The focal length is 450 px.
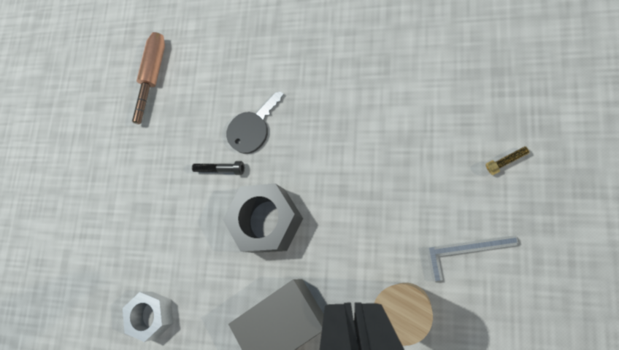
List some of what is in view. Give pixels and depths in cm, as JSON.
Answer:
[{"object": "bolt", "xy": [506, 160], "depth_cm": 24.9}, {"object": "cylinder", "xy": [407, 311], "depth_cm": 20.2}, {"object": "hex key", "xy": [463, 249], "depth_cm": 24.6}, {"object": "block", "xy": [279, 320], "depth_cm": 24.7}, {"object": "nut", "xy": [244, 213], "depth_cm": 27.4}]

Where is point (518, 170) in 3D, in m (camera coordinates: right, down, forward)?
(0.117, -0.003, 0.252)

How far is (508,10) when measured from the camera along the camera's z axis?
273 mm

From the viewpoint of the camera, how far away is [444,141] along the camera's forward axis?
0.871 feet

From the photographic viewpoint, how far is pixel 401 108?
0.277m

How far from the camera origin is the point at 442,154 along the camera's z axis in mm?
264

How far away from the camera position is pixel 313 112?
0.290 metres

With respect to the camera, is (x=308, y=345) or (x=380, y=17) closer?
(x=308, y=345)

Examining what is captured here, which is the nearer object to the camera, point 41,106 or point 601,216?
point 601,216

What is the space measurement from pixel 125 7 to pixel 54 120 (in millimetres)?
102

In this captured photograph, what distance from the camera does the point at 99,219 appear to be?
1.024 feet

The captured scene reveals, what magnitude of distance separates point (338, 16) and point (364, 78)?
49 millimetres

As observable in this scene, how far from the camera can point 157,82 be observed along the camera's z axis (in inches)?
12.80

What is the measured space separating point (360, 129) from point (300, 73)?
58mm

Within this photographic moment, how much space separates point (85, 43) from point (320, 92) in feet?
0.644

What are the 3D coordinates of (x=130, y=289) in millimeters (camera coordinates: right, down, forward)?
(-118, 75, 295)

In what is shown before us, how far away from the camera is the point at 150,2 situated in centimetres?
34.2
